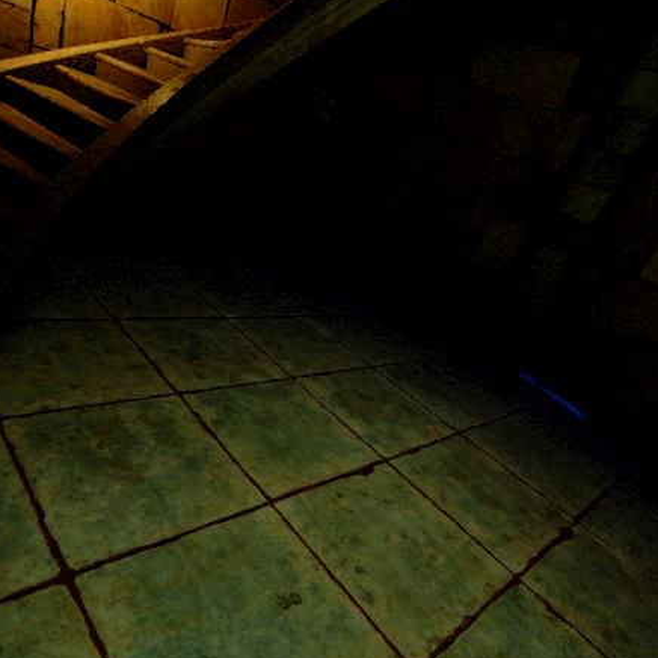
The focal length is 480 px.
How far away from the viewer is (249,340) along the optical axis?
180 inches

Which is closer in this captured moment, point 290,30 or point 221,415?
point 221,415

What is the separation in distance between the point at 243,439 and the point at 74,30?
16.2 feet

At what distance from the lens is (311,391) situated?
13.4 feet

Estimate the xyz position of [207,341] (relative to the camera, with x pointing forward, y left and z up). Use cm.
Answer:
(423, 109, -14)

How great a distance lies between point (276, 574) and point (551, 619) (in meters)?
1.63

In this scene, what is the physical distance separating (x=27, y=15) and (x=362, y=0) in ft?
11.0

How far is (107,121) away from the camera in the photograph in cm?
413

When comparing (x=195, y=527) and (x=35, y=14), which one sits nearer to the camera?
(x=195, y=527)

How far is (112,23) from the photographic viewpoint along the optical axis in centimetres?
552

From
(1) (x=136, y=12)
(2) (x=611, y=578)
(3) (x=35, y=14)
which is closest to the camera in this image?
(2) (x=611, y=578)

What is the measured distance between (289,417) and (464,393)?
2421mm

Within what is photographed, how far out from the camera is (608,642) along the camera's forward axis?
266cm

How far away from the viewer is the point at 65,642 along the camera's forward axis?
164cm

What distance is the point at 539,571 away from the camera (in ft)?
9.87

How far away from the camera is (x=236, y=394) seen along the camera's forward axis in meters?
3.62

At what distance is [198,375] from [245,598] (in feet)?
6.32

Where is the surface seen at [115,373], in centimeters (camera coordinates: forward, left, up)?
(330, 151, -33)

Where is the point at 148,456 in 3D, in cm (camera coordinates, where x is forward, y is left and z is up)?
(268, 105, -75)

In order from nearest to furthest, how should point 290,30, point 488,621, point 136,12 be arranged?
point 488,621 → point 290,30 → point 136,12

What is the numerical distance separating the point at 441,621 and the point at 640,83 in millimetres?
5653

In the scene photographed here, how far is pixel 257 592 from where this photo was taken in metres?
2.13

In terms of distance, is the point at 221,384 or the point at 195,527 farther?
the point at 221,384
